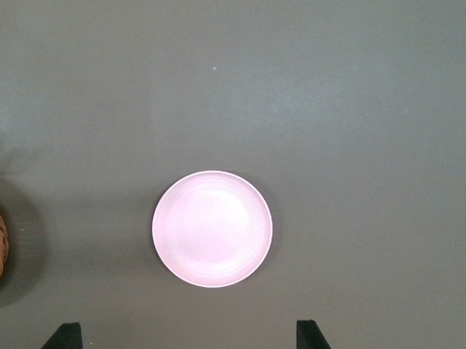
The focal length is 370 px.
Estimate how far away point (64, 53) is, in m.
0.58
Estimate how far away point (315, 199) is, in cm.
60.7
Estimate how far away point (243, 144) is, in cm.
59.7
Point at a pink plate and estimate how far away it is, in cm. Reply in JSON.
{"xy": [212, 230], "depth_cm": 60.8}
